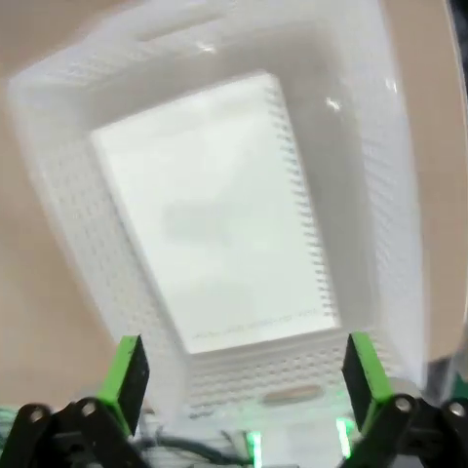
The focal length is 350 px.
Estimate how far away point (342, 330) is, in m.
0.311
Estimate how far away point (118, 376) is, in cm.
10.7
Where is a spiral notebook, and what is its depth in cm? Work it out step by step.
Position in the image: (206, 179)
Endpoints: (135, 245), (308, 197)
Apparent span = √((308 - 135)² + (245 - 197)²) = 180 px
Actual span ≈ 14.3 cm
Depth = focal length · actual span / apparent span = 350 · 14.3 / 180 = 27.8 cm
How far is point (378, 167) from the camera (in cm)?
23.4
